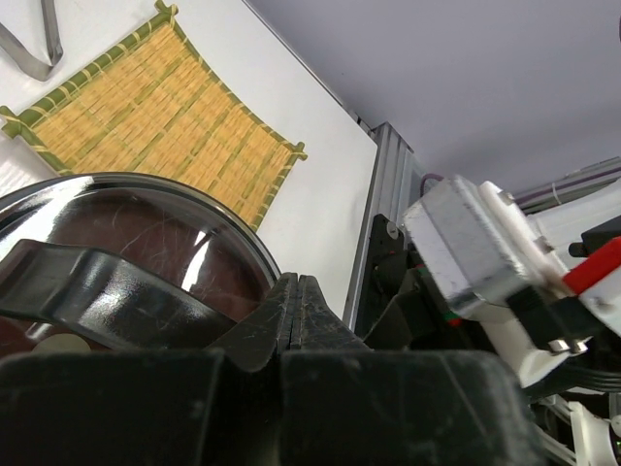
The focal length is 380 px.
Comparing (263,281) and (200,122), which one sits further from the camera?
(200,122)

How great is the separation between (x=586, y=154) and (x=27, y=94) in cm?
78.8

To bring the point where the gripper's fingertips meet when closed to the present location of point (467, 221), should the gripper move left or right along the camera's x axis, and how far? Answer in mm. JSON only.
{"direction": "right", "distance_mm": 53}

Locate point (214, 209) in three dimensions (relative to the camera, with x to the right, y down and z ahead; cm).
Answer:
(-4.8, -1.4, 18.6)

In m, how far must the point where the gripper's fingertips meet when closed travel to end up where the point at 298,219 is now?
0.323

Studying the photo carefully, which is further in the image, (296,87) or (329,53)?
(329,53)

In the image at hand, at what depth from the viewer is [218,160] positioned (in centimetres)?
40.2

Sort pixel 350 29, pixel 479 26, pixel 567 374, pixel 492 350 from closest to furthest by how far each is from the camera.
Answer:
1. pixel 492 350
2. pixel 567 374
3. pixel 479 26
4. pixel 350 29

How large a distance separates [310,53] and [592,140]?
0.491 metres

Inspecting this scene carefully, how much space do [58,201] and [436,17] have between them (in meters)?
0.548

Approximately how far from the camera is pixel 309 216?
48.6 centimetres

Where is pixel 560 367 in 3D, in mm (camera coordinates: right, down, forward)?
(112, 58, 170)

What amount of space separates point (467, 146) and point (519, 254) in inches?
25.55

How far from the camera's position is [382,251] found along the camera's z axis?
565 mm

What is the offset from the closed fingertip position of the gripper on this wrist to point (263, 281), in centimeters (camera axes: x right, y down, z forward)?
(-1.9, 0.5, 3.9)

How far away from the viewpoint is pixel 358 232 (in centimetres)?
55.0

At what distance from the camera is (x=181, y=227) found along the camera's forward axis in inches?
7.11

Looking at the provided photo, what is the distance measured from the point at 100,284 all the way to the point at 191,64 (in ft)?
1.172

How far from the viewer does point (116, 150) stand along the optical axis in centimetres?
32.6

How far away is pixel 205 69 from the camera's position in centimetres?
41.4

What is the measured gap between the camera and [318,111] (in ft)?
1.836

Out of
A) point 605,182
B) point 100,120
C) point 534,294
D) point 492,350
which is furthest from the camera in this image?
point 605,182

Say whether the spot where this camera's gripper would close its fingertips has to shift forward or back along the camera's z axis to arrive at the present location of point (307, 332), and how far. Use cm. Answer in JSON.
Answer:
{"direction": "back", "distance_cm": 6.3}

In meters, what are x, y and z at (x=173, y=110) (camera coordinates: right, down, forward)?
(-0.141, -0.129, 0.379)

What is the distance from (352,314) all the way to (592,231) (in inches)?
11.94

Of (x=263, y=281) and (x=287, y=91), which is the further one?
(x=287, y=91)

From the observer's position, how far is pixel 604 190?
401 millimetres
